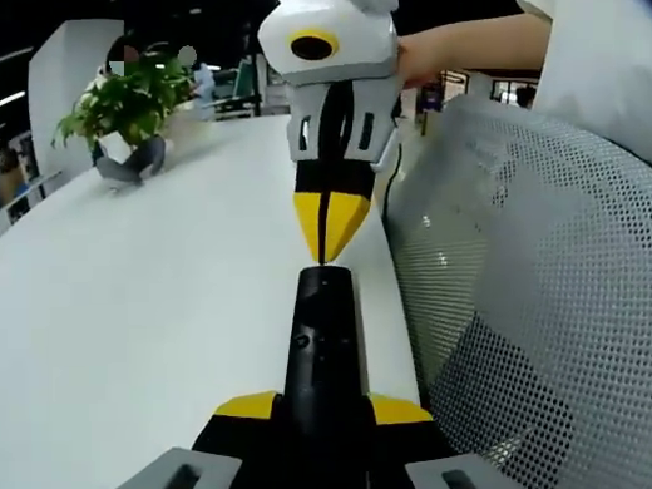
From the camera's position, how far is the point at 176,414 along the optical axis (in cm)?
10.3

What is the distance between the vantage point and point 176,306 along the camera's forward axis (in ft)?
0.562

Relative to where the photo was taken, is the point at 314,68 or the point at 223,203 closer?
the point at 314,68

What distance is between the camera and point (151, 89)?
40.5 centimetres

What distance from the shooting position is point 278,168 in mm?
440

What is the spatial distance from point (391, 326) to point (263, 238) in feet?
0.481

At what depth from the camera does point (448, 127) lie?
0.228 metres

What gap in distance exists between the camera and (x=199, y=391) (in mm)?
118

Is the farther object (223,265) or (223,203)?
(223,203)

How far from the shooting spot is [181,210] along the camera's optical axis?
0.314 m

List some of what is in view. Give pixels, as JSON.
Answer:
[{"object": "table", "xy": [99, 317]}]

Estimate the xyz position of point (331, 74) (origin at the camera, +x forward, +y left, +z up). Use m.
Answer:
(0.138, -0.003, 0.105)

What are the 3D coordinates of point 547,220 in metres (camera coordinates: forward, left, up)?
(0.131, -0.148, 0.020)

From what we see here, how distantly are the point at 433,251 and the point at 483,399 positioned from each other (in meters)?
0.131

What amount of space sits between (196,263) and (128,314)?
0.252 ft

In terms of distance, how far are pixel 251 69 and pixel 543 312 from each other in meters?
1.719

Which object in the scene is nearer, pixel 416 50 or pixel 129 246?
pixel 416 50

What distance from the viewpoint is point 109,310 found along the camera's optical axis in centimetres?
16.2
